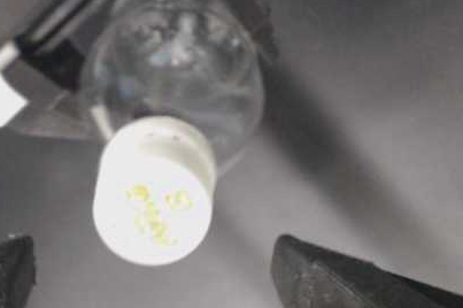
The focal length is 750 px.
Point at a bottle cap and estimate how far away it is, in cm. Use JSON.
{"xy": [154, 195], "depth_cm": 19.1}
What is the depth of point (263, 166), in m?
0.403
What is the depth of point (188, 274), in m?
0.441
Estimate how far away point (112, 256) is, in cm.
44.2
